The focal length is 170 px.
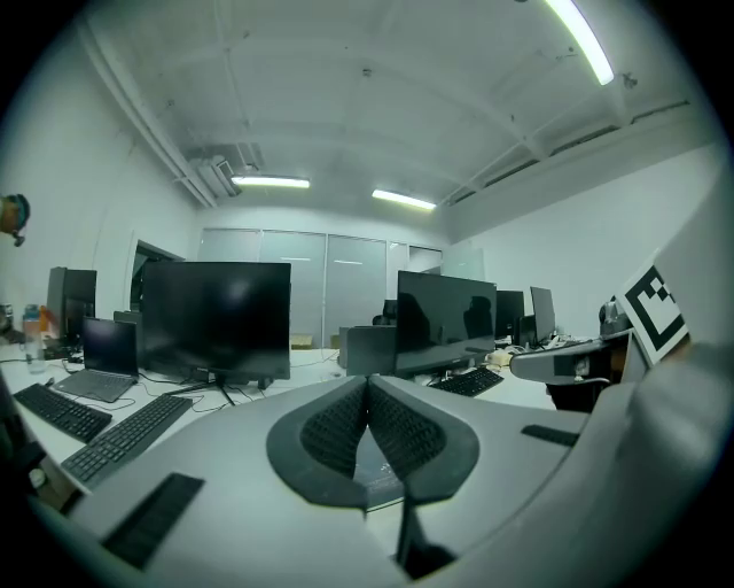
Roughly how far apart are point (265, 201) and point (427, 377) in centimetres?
390.9

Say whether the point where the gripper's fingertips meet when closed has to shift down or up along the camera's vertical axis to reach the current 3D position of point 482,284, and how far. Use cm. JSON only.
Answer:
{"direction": "up", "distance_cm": 8.7}

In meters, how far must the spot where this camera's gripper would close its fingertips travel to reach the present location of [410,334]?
0.541

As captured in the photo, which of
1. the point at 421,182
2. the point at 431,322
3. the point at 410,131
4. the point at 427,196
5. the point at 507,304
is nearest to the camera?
the point at 431,322

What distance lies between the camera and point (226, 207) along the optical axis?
2730 millimetres

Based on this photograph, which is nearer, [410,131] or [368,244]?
[410,131]

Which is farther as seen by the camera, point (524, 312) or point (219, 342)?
point (524, 312)

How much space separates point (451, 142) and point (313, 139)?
2.324 metres

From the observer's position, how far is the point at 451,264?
14.060 ft

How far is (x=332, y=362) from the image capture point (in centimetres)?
101.4

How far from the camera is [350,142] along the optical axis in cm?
242.8

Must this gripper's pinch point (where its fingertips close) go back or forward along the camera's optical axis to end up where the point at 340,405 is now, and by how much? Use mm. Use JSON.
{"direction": "back", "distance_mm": 29}

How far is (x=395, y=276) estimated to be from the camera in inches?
149.85

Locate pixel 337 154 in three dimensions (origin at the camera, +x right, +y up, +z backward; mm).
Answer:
(-508, 2507, -2700)

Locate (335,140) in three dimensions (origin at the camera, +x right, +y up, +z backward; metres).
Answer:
(-0.503, 2.523, -2.366)

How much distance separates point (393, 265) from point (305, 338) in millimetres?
2376

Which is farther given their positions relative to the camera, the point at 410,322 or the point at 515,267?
the point at 515,267

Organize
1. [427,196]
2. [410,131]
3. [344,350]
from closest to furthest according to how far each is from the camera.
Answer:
[344,350] < [410,131] < [427,196]

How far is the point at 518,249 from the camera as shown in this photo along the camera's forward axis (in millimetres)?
2562

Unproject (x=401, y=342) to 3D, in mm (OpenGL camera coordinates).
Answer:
(131, -187, -603)

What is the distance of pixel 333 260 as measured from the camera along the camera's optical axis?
340.3cm

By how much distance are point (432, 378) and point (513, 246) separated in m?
3.417

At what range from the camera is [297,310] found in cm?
310.6

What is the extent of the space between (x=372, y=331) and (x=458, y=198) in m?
4.828

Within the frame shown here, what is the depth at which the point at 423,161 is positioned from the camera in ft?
9.172

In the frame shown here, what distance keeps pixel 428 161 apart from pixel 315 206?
7.927 feet

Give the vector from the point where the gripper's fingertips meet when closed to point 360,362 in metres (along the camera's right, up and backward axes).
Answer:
(-0.028, -0.245, -0.583)
